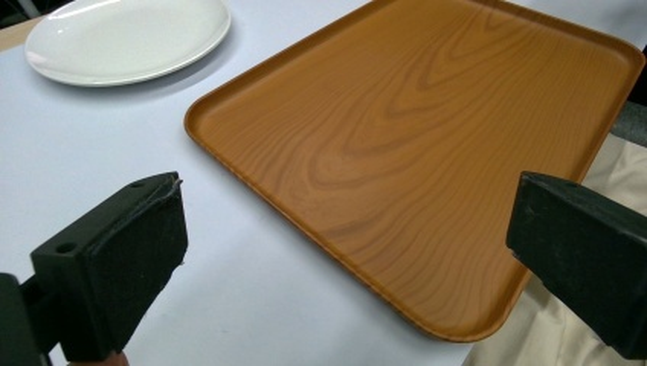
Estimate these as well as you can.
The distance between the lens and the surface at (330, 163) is 24.7 centimeters.
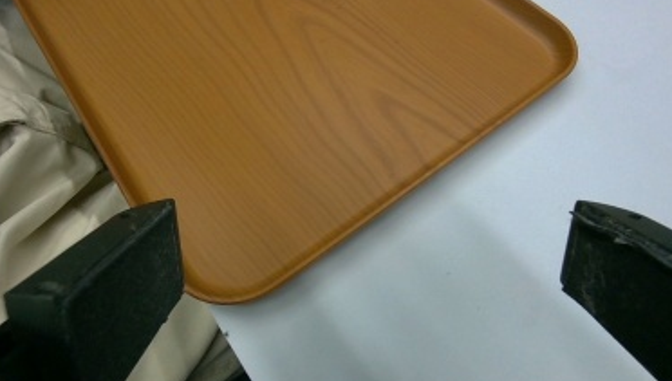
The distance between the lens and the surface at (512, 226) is 19.4 centimeters.
